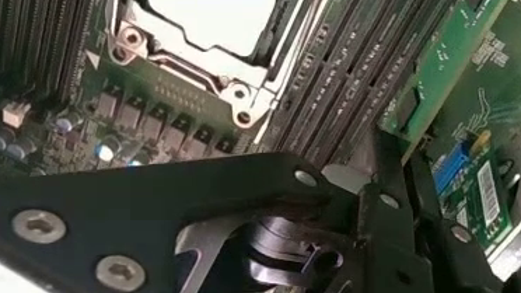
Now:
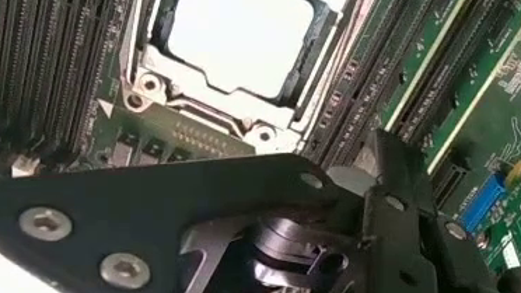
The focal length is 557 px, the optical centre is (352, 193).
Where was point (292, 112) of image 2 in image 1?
[265, 72]
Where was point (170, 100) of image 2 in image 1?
[151, 54]
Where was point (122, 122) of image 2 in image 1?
[108, 74]
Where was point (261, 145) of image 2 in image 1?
[236, 102]
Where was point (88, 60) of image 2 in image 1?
[76, 12]
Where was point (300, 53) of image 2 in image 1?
[273, 14]
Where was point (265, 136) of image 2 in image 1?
[240, 94]
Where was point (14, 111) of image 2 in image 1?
[8, 58]
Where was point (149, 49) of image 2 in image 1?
[131, 4]
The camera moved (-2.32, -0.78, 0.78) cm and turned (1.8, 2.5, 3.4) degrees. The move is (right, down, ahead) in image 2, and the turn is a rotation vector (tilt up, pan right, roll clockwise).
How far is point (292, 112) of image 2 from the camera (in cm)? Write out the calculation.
Same point in image 1: (265, 72)
Lens distortion: small
Corrected for the turn = (265, 72) rotated by (-1.8, -2.5, -3.4) degrees = (234, 95)
Parallax in x = 234 - 292 = -58 px
Pixels from centre = 234 - 352 = -118 px
Depth = (focal length · move right - pixels from centre · move ahead) / parallax = (557 · (-2.32) - (-118) · 0.78) / (-58) = (-1292.24 - (-92.04)) / (-58) = -1200.2 / (-58) = 20.7 cm
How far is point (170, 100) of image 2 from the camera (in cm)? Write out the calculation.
Same point in image 1: (151, 54)
Lens distortion: small
Corrected for the turn = (151, 54) rotated by (-1.8, -2.5, -3.4) degrees = (117, 83)
Parallax in x = 117 - 170 = -53 px
Pixels from centre = 117 - 352 = -235 px
Depth = (focal length · move right - pixels from centre · move ahead) / parallax = (557 · (-2.32) - (-235) · 0.78) / (-53) = (-1292.24 - (-183.3)) / (-53) = -1108.94 / (-53) = 20.9 cm
